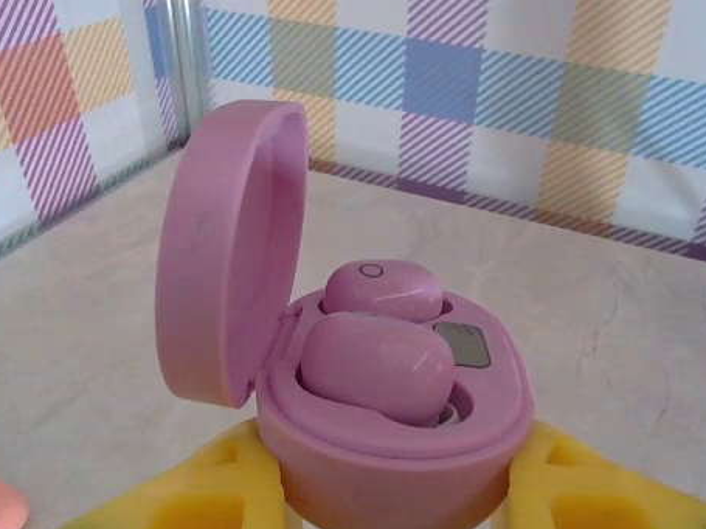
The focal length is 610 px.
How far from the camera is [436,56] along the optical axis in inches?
26.36

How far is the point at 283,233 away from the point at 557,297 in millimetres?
483

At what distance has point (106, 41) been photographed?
68.6 centimetres

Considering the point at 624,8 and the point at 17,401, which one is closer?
the point at 17,401

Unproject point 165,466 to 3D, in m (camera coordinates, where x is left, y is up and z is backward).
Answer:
(0.120, -0.129, -0.404)

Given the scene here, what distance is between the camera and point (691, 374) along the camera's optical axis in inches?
18.58

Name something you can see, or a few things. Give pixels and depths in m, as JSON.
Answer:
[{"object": "open purple charging case", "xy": [399, 461], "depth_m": 0.071}, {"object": "lid", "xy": [224, 275], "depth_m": 0.065}]

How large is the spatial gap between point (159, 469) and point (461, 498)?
37.1 cm

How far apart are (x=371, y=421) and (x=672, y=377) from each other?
47.2cm

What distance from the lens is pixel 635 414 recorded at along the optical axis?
439 mm

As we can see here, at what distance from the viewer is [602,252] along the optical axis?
24.20 inches

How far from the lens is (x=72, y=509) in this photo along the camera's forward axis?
380mm

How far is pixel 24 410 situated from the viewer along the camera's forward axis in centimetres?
44.2

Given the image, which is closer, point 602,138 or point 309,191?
point 602,138

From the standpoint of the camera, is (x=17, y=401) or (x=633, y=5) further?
(x=633, y=5)

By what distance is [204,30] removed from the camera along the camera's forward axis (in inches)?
30.33

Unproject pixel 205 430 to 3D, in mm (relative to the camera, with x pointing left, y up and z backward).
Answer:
(100, -113, -427)

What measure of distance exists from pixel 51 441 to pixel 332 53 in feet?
1.663
